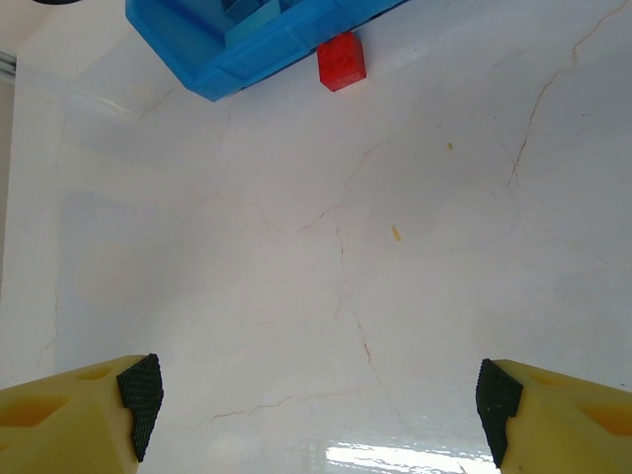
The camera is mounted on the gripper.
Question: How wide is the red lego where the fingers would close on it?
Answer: approx. 1.4 in

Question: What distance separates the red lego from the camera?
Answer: approx. 11.5 in

